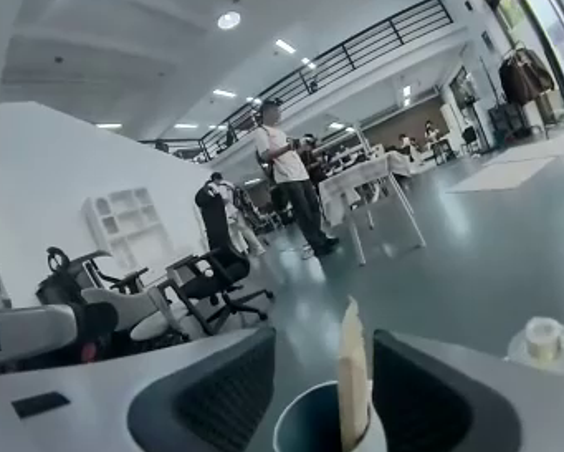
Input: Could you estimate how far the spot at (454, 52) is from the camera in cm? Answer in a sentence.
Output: The spot at (454, 52) sits 388 centimeters from the camera.
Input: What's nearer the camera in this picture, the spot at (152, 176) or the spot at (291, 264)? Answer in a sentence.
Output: Of the spot at (152, 176) and the spot at (291, 264), the shallower in depth is the spot at (291, 264).
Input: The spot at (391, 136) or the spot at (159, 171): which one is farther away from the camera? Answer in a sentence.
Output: Between the spot at (391, 136) and the spot at (159, 171), the object deeper in the scene is the spot at (391, 136).
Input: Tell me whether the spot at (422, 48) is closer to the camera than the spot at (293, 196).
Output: No
